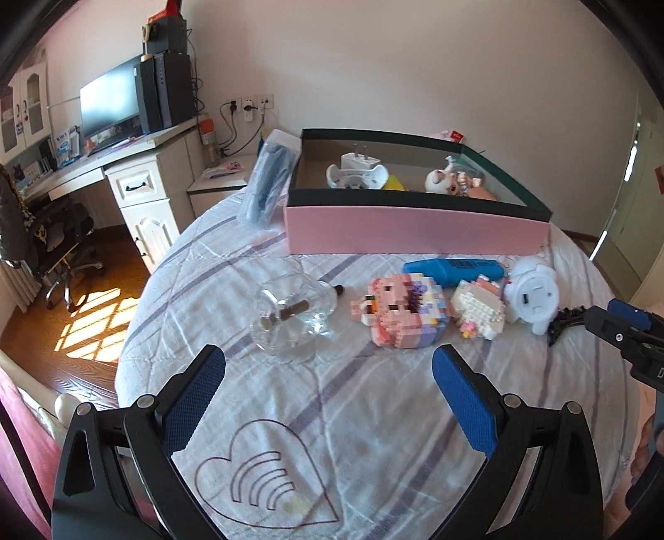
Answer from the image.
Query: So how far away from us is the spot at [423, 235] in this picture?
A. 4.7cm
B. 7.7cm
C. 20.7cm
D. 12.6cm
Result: C
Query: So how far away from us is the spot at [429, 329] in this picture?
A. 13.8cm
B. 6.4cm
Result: A
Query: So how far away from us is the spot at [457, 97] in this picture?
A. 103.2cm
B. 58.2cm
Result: A
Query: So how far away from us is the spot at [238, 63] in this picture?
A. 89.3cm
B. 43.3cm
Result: A
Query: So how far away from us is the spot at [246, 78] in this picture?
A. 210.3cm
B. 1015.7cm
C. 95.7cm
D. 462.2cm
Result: C
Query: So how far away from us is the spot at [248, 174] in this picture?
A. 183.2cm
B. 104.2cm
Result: B
